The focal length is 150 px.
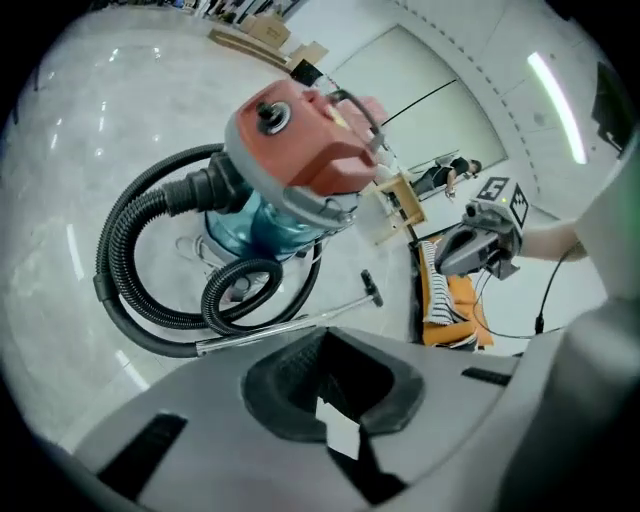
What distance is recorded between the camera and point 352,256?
907mm

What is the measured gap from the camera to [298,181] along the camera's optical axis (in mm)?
185

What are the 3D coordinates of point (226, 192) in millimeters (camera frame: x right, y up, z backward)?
(-133, 86, -179)

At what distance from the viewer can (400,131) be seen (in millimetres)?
2270

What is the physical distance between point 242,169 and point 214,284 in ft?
0.725

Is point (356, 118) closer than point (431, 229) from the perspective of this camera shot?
Yes

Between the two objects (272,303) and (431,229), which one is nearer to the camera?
(272,303)

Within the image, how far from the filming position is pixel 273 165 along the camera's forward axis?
0.165m

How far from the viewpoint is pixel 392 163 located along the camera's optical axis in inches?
85.08

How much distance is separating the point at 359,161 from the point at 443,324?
1.278 m

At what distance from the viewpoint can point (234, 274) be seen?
28.1 cm

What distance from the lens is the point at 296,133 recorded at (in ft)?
0.486

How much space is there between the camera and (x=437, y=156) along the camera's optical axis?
218.5cm

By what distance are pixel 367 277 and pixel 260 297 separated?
0.666 metres

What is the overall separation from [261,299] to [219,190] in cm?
30.8

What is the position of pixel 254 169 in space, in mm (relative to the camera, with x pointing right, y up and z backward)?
(-86, 108, -167)

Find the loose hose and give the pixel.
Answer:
(103,279)

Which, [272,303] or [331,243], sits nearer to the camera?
[272,303]
